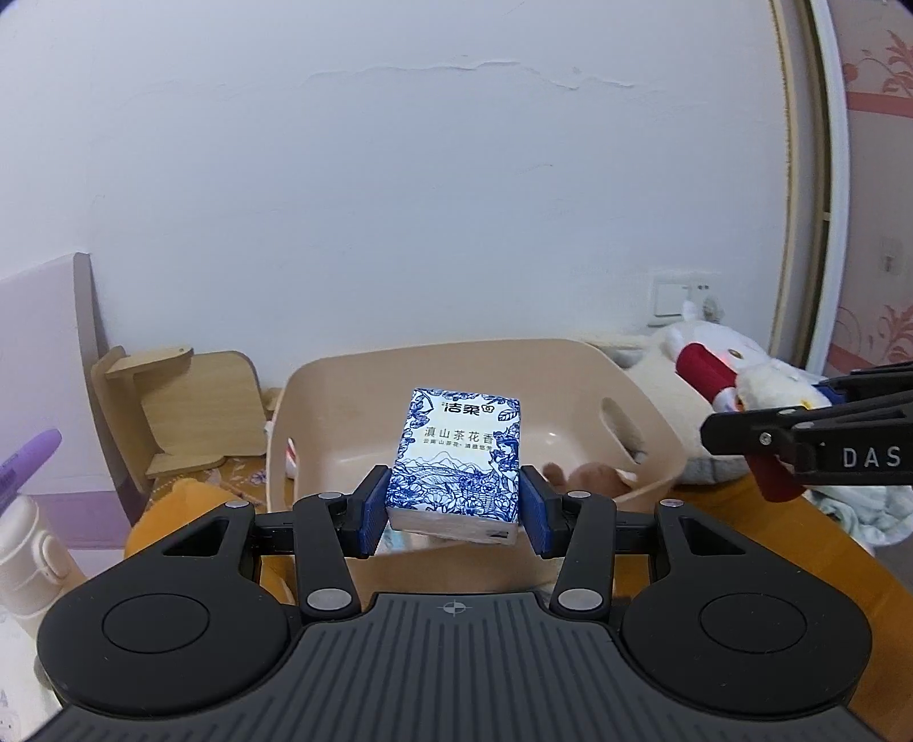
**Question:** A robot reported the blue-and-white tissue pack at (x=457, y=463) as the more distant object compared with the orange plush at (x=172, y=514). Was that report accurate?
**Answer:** no

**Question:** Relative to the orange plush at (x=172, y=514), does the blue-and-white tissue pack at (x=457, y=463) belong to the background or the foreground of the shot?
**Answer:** the foreground

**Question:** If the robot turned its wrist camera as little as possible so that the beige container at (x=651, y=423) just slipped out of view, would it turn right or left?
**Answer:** left

